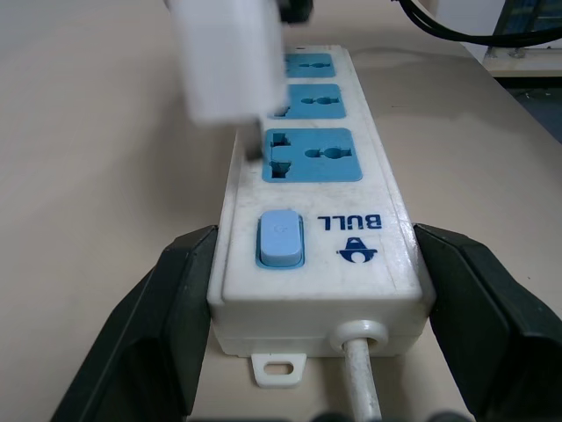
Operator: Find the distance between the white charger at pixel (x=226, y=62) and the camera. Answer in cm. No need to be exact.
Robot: 8 centimeters
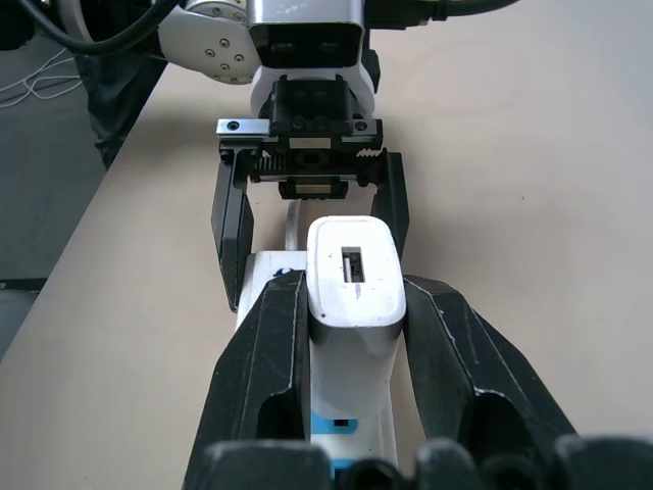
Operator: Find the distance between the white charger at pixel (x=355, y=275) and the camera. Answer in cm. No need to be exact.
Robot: 10 centimeters
